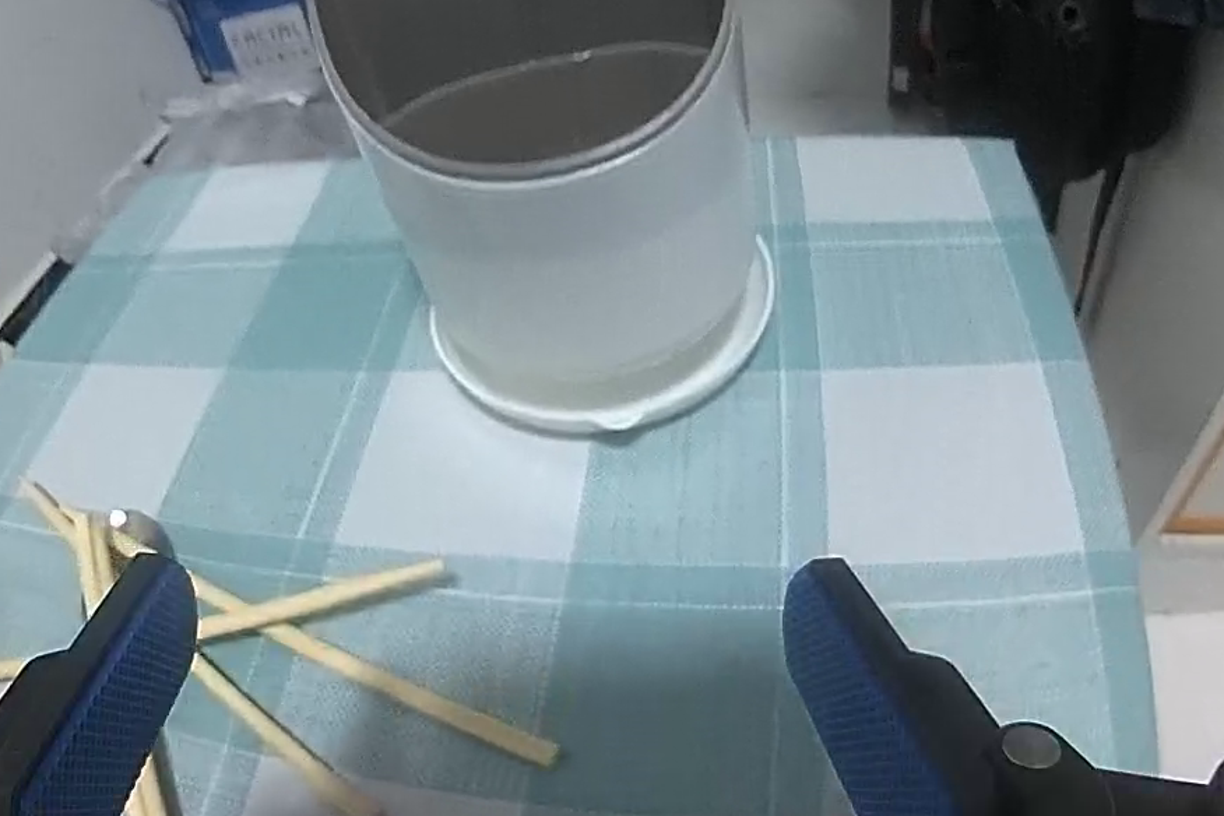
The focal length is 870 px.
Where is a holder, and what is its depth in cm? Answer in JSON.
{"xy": [555, 217], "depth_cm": 19.8}
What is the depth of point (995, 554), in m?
0.197
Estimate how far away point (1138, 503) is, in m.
0.482
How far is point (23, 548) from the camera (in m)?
0.274
